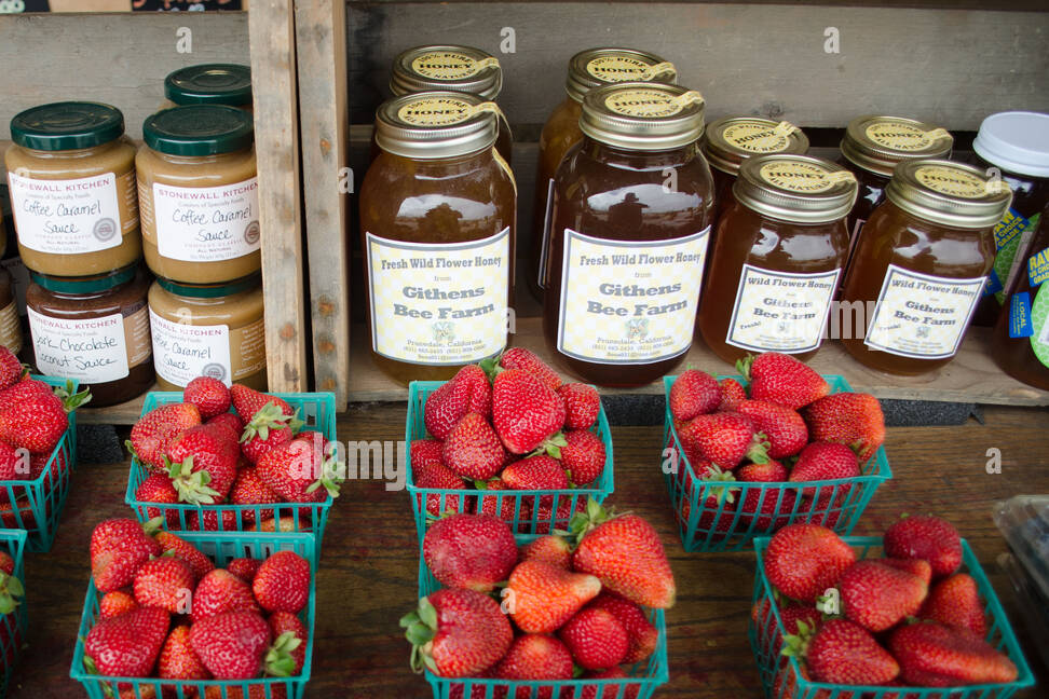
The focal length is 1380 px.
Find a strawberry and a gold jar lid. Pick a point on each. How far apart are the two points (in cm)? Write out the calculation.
Strawberry: at (455, 632), depth: about 62.2 cm
Gold jar lid: at (795, 188), depth: about 77.4 cm
Difference in the image plane: about 31.0 cm
Depth difference = 77.4 - 62.2 = 15.2 cm
Straight-line distance = sqrt(difference in the image plane^2 + depth difference^2) = sqrt(31.0^2 + 15.2^2) = 34.5 cm
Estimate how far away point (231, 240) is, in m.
0.771
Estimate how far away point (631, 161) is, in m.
0.766
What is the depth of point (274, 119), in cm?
71.9
